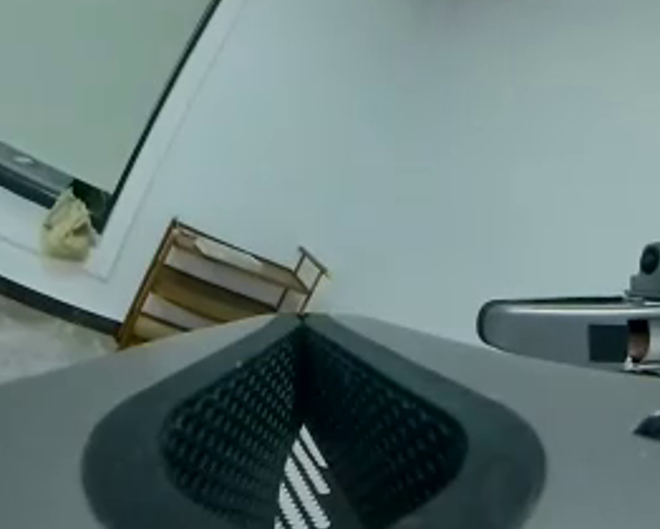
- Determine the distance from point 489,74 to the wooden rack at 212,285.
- 1.60 m.
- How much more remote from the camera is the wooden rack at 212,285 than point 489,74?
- 0.41 m.
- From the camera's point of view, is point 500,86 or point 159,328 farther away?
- Point 159,328.
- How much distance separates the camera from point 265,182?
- 1.78 m.
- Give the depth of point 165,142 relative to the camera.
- 1.52 m.
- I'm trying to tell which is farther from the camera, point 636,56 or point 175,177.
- Point 175,177.
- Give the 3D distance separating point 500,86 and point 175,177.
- 1.47 m.
